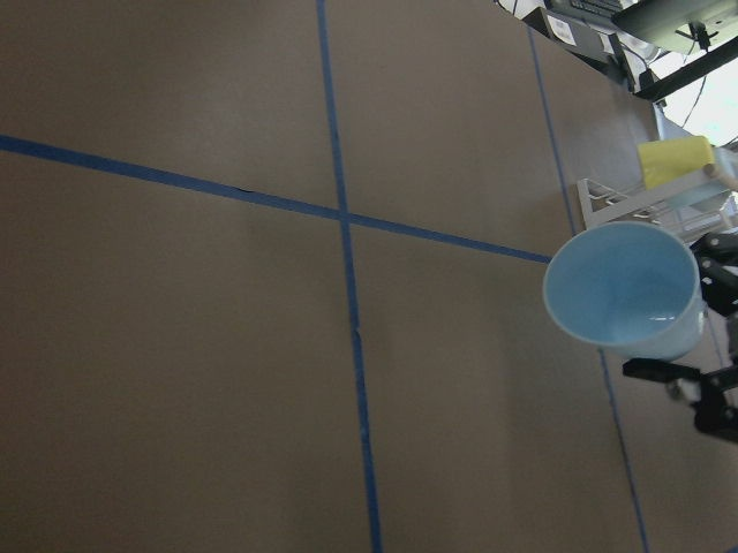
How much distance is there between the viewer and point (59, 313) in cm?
31.7

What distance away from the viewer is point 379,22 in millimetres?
592

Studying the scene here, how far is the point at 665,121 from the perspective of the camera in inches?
44.22

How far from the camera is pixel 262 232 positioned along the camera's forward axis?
42.0 cm

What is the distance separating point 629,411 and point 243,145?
579 millimetres

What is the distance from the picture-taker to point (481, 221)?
60.8cm

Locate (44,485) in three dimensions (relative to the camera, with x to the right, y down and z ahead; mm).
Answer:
(-176, 112, 289)

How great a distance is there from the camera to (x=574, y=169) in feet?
2.61

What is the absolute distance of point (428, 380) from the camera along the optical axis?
488 mm

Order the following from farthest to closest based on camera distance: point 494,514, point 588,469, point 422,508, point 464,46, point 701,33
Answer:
1. point 701,33
2. point 464,46
3. point 588,469
4. point 494,514
5. point 422,508

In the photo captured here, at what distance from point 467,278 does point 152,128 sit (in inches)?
13.07

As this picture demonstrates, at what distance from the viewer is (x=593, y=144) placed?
86.2 cm

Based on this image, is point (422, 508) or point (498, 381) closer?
point (422, 508)

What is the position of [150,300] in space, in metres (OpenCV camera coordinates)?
(-0.144, 0.013, 0.352)

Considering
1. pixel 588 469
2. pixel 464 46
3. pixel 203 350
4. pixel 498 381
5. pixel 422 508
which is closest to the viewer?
pixel 203 350

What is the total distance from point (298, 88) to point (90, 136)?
194 mm

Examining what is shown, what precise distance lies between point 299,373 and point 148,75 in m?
0.25

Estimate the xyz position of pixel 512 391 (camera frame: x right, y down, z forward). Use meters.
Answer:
(0.148, 0.116, 0.557)

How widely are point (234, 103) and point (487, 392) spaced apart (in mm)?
355

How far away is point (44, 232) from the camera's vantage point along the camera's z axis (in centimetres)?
32.4

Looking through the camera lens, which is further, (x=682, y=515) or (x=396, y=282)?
(x=682, y=515)

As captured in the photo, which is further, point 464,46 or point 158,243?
point 464,46

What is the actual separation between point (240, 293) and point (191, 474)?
12.7 cm
